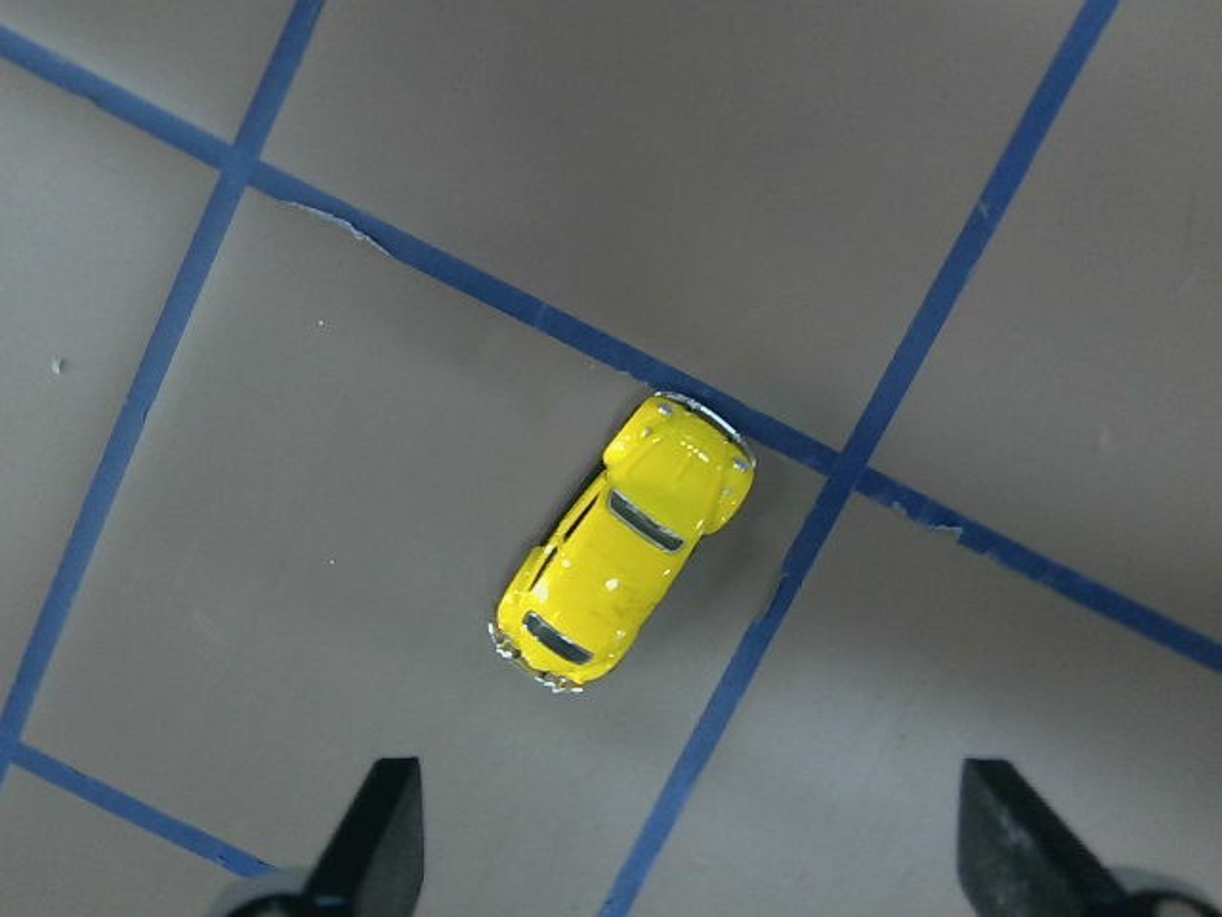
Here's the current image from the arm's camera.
gripper aperture needed for the car seen at (673, 478), in cm?
4.0 centimetres or so.
Along the viewing direction, how far away is the car seen at (673, 478), in cm?
Estimated at 26.5 centimetres.
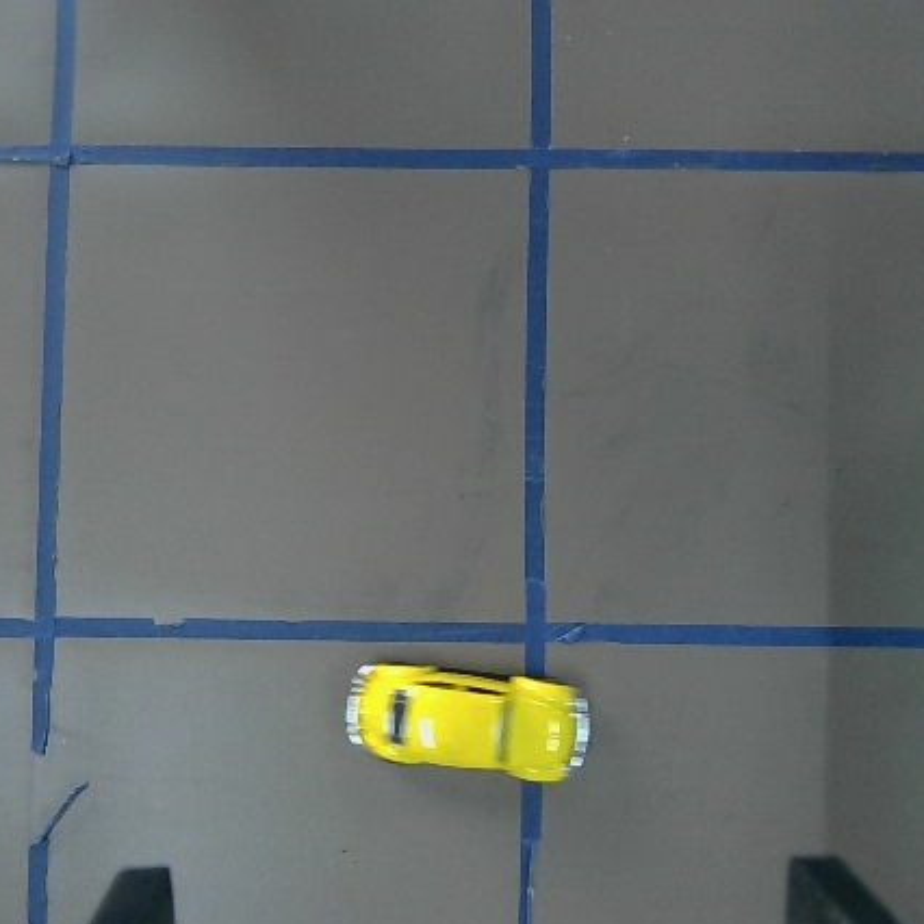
Along the viewing direction, how far away is the car seen at (417, 714), in cm?
Estimated at 47.4 centimetres.
